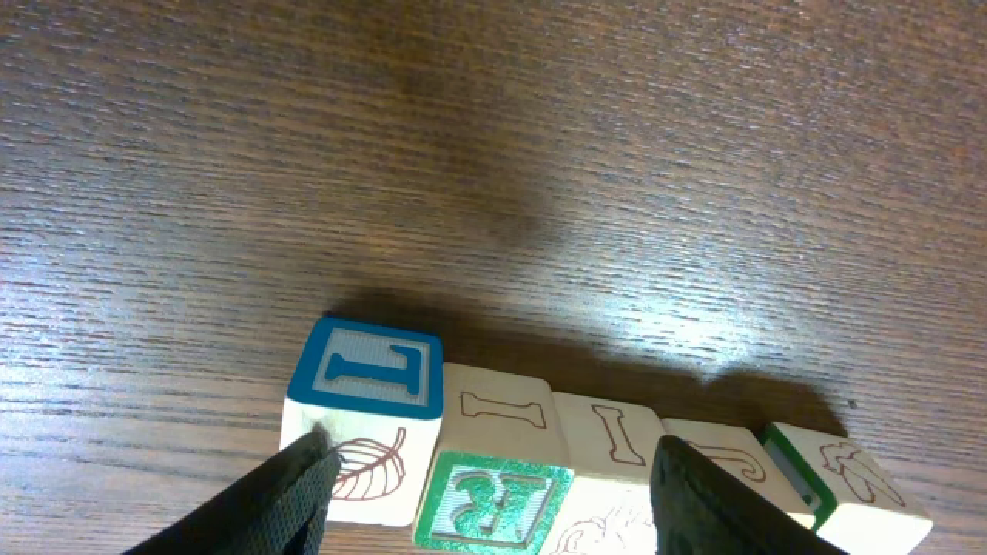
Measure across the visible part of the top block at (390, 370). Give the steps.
Physical size ≈ 2.9 cm
Edge pixels: (301, 358), (442, 377)
Size in pixels = √((442 − 301)² + (377 − 358)²) = 142 px
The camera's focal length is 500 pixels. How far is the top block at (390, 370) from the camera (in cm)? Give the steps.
Depth = focal length × physical size ÷ size in pixels = 500 × 2.9 ÷ 142 = 10.2 cm
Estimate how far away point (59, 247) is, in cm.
10.6
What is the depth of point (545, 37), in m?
0.097
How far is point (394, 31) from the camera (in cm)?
9.4
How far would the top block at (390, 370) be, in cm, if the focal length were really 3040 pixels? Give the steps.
Depth = focal length × physical size ÷ size in pixels = 3040 × 2.9 ÷ 142 = 62.1 cm
